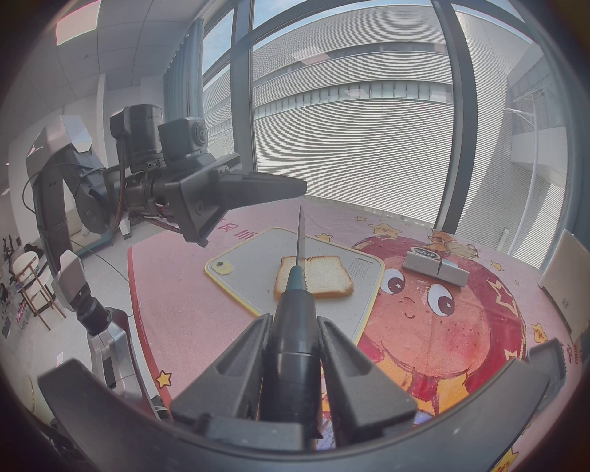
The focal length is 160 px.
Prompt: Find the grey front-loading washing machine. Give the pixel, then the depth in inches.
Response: grey front-loading washing machine not found

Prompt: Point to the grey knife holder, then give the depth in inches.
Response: (438, 268), 8 inches

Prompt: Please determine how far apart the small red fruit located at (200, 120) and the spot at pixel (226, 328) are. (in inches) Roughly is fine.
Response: small red fruit not found

